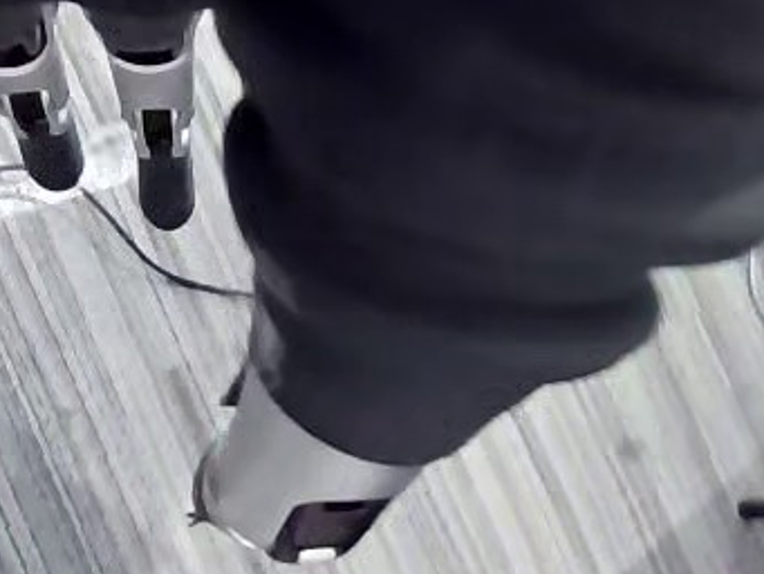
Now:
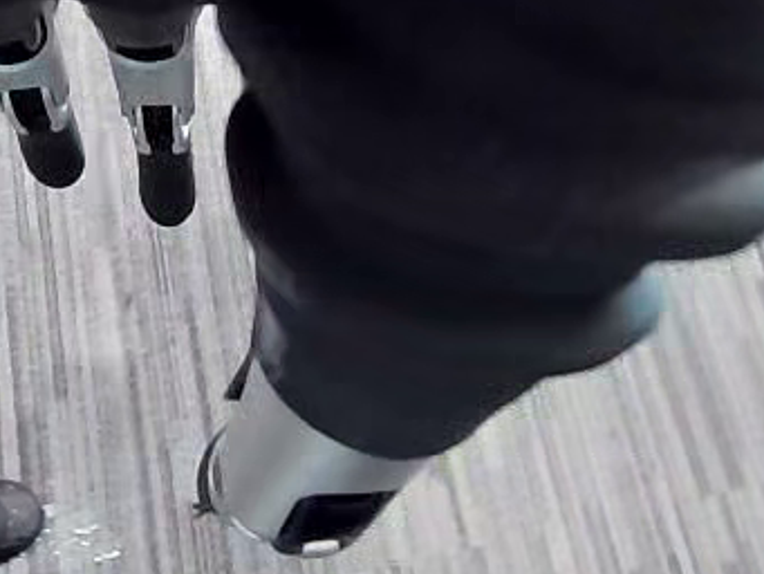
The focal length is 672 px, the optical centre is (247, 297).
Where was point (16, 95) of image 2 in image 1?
on the gripper
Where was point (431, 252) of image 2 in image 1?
on the gripper
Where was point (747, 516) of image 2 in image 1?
hidden
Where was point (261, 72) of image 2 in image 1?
on the gripper
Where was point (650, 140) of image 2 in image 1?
on the gripper
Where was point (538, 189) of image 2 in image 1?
on the gripper
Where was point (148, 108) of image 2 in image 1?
on the gripper
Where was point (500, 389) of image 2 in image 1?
on the gripper
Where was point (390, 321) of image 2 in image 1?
on the gripper
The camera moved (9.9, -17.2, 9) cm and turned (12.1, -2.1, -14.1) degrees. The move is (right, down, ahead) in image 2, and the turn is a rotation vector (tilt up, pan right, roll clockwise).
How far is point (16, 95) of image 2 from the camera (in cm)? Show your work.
Match in image 1: it moves with the camera, so can't triangulate
Estimated depth ≈ 16.5 cm
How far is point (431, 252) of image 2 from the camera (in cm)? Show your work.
Match in image 1: it moves with the camera, so can't triangulate
Estimated depth ≈ 8.1 cm
